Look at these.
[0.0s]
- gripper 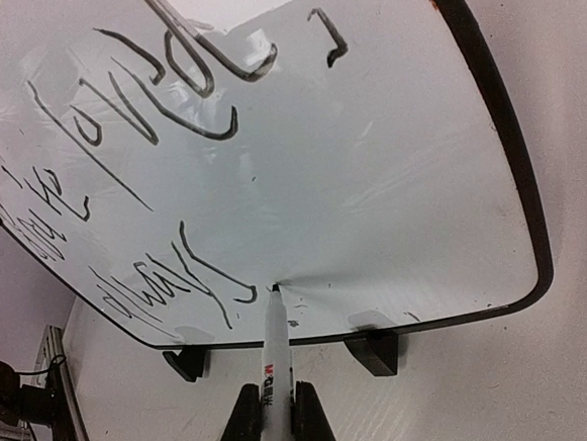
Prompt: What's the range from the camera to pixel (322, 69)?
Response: 3 inches.

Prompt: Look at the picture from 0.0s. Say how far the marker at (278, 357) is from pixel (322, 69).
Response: 3 inches.

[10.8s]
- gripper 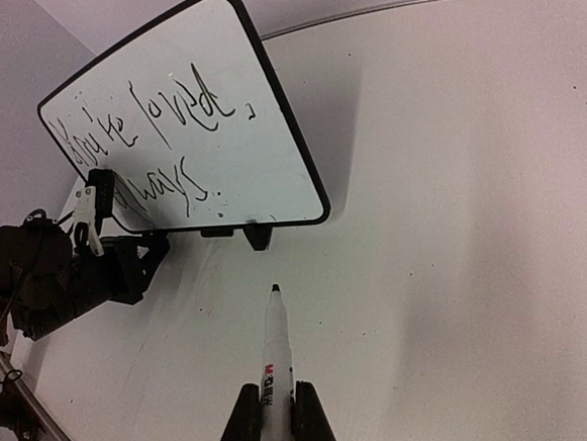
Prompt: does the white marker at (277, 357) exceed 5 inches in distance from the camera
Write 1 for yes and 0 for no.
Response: 0

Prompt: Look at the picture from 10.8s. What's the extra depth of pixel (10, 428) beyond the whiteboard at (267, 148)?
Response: 5 inches.

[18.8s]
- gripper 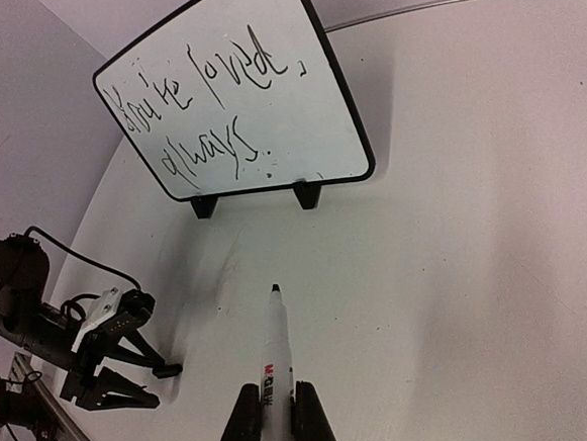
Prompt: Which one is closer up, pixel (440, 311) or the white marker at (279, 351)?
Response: The white marker at (279, 351).

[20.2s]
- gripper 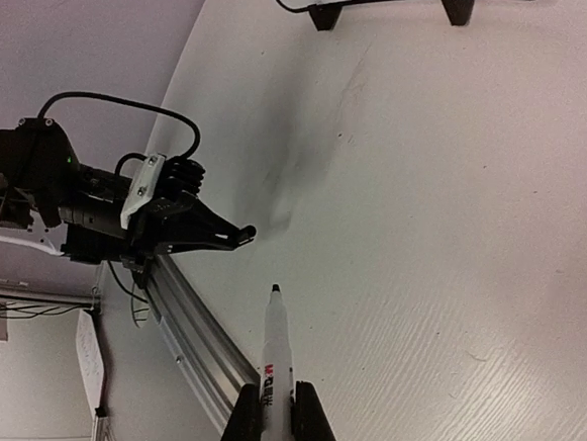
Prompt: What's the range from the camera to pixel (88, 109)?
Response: 24 inches.

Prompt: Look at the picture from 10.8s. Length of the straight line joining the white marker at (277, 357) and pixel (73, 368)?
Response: 19 inches.

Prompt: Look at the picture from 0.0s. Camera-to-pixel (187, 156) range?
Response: 4 inches.

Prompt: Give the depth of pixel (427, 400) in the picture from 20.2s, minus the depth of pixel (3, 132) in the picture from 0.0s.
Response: 3 inches.

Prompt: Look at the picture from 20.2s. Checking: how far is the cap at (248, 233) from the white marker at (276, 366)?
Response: 9 inches.

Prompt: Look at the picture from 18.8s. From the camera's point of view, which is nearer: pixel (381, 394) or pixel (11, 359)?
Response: Pixel (381, 394).

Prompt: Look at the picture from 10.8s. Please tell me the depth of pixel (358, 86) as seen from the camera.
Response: 15 inches.

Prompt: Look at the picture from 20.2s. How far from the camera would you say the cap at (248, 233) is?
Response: 13 inches.

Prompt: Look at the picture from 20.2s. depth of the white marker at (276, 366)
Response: 4 inches.

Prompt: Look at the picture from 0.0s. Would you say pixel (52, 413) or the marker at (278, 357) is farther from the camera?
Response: Pixel (52, 413).

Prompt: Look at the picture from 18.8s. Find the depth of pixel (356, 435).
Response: 9 inches.

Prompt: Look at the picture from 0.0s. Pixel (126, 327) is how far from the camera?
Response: 10 inches.

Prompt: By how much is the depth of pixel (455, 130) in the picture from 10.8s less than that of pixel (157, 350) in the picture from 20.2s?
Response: 8 inches.

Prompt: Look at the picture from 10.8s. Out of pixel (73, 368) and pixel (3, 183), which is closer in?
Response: Pixel (73, 368).

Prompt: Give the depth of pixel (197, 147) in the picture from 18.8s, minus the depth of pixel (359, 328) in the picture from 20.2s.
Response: 4 inches.

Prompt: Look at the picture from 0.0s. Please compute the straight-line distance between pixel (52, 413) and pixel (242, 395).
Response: 21 inches.

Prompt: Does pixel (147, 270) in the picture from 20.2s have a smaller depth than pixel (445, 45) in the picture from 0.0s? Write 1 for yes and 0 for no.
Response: 0

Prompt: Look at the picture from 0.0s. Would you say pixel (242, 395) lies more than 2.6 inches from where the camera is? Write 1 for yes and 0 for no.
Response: 1

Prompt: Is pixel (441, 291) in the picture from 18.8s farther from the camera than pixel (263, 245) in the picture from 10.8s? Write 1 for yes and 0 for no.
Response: 0

